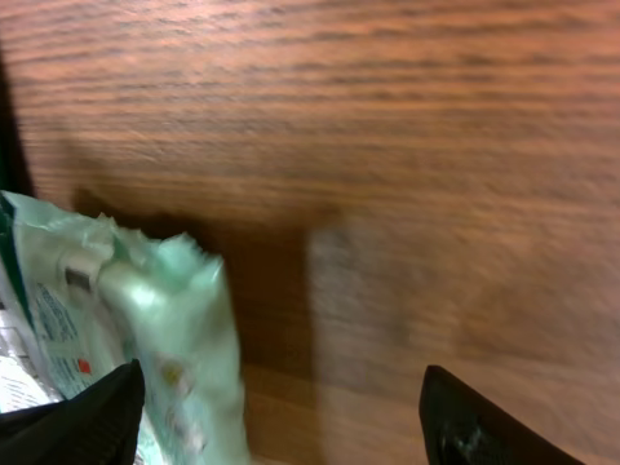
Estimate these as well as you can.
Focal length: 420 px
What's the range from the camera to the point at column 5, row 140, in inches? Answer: 5.0 in
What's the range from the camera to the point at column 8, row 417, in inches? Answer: 5.5 in
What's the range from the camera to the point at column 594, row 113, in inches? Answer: 2.9 in
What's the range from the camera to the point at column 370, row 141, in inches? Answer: 3.4 in
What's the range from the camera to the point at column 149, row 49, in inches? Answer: 3.7 in
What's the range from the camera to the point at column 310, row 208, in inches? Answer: 3.9 in
